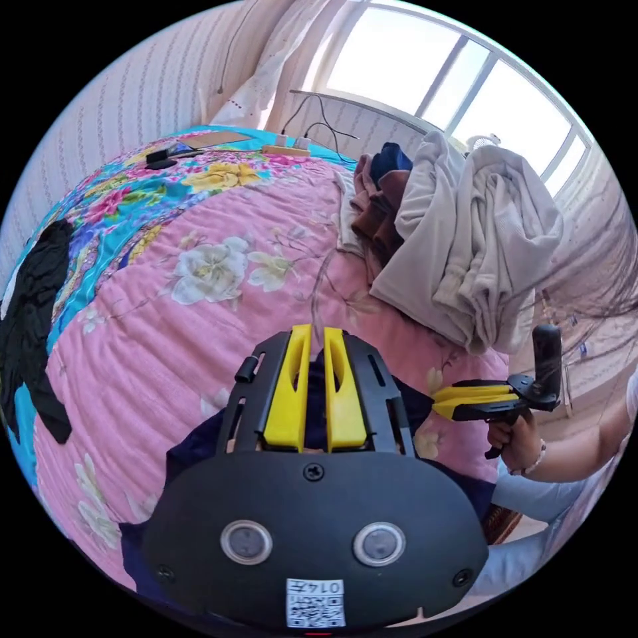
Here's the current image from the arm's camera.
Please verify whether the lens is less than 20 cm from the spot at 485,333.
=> no
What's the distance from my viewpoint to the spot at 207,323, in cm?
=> approx. 20.1 cm
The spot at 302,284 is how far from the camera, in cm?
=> approx. 26.7 cm
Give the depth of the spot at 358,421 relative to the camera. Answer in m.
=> approx. 0.066 m
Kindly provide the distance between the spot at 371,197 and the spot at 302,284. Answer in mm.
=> approx. 214 mm
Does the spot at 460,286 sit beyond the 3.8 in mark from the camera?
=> yes
